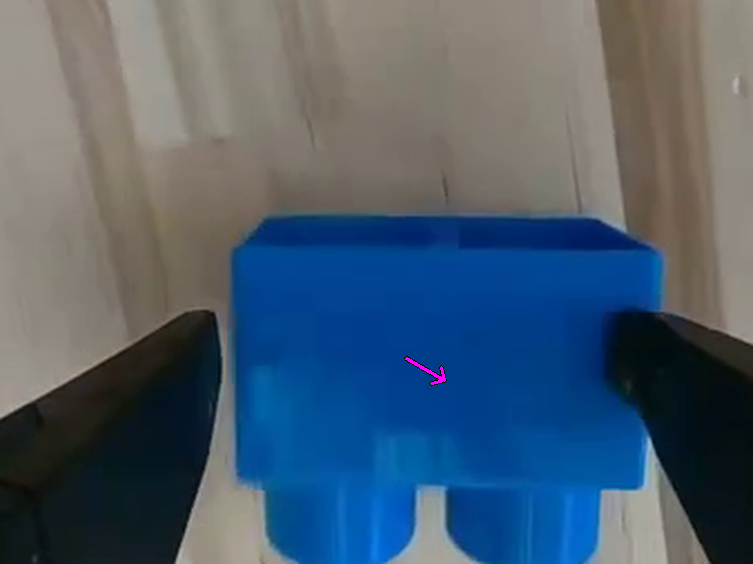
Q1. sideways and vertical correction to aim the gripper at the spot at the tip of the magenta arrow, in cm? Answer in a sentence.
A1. To aim the arm at the spot at the tip of the magenta arrow, jog it 0.1 centimetres to the right and 0.5 centimetres down.

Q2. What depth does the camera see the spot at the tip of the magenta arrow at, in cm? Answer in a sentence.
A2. The spot at the tip of the magenta arrow is at a depth of 10.8 centimetres.

